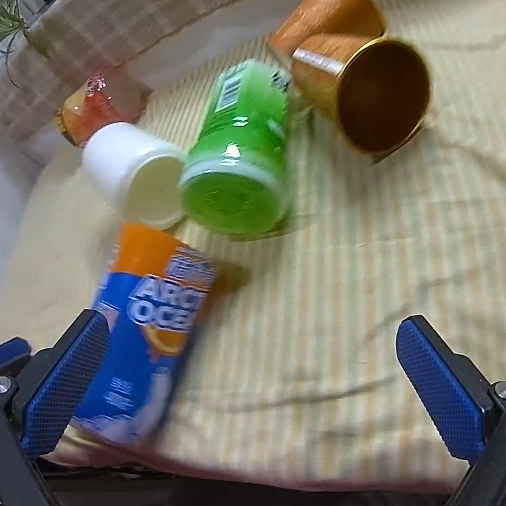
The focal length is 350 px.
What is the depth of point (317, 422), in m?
0.143
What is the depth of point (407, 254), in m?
0.166
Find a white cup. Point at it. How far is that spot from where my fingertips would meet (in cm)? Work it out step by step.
Where the fingertips would meet: at (251, 306), depth ≈ 12.9 cm
White cup: at (132, 167), depth ≈ 22.7 cm
Ahead = object depth - fingertip depth = 22.7 - 12.9 = 9.8 cm
Right of the fingertips ≈ -8.0 cm
Down from the fingertips ≈ -6.6 cm
Straight-line distance = sqrt(ahead^2 + right^2 + down^2) = sqrt(9.8^2 + (-8.0)^2 + (-6.6)^2) = 14.3 cm
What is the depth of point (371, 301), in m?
0.164
